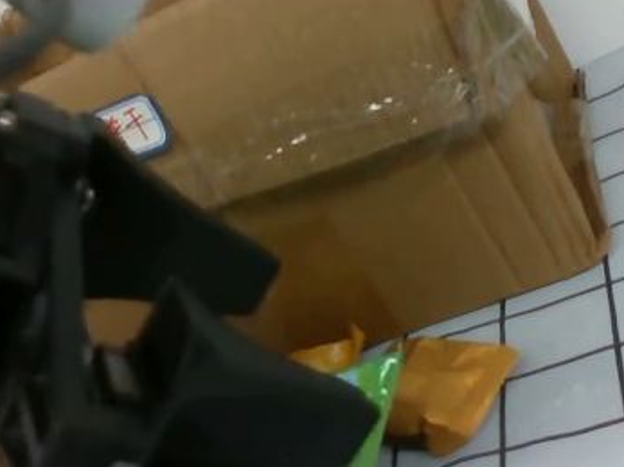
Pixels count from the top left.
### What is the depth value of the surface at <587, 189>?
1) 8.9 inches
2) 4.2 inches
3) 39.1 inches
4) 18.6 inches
4

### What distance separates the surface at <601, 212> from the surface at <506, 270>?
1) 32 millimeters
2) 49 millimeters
2

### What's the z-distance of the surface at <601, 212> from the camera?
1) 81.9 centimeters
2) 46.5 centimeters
2

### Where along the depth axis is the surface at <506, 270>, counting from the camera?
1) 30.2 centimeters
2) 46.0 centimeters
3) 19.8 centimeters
2

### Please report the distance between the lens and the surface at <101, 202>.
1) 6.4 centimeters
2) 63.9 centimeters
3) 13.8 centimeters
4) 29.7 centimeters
4

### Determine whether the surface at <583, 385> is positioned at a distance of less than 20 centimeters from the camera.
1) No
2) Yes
1

